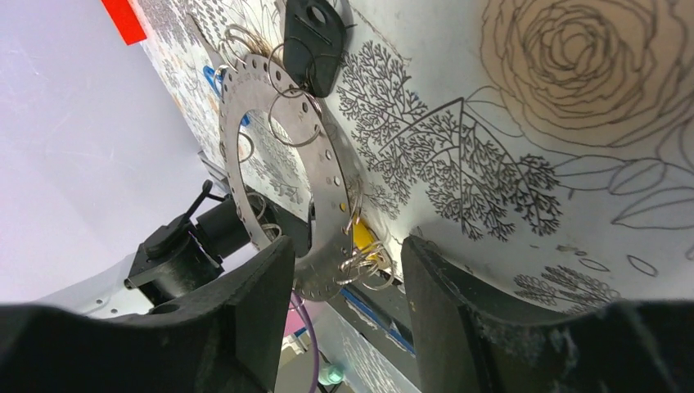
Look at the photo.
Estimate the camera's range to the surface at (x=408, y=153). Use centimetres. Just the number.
11.7

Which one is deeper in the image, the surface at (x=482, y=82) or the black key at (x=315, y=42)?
black key at (x=315, y=42)

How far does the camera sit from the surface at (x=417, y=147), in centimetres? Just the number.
11.1

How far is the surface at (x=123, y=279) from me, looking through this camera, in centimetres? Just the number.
38.0

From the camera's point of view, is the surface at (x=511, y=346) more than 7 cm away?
no

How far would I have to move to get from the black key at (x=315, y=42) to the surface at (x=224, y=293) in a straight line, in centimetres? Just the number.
8.5

